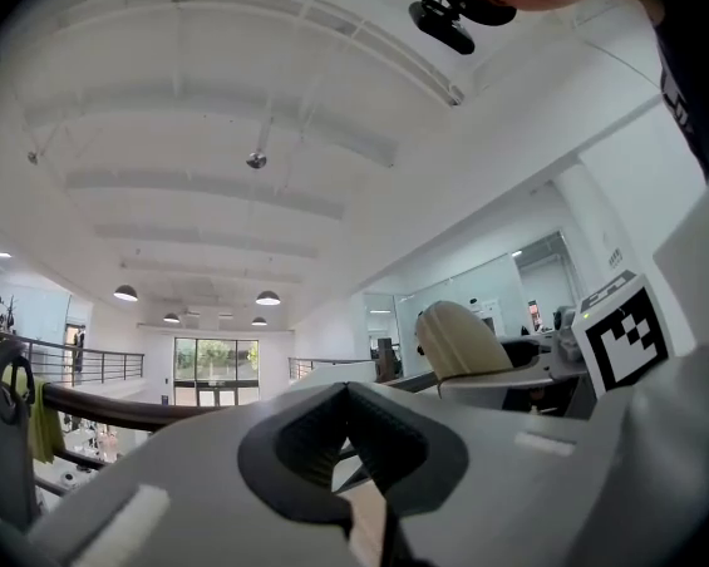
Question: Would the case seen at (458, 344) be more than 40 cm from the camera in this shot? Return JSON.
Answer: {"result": false}

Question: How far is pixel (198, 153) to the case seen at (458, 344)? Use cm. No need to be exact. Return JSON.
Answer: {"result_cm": 340}

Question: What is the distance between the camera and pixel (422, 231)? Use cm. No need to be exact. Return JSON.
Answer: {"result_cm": 200}

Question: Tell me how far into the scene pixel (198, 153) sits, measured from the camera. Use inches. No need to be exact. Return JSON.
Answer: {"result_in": 73}

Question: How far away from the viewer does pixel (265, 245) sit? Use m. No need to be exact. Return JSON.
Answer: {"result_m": 4.15}

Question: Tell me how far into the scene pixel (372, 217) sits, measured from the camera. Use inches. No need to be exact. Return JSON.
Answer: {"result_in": 112}

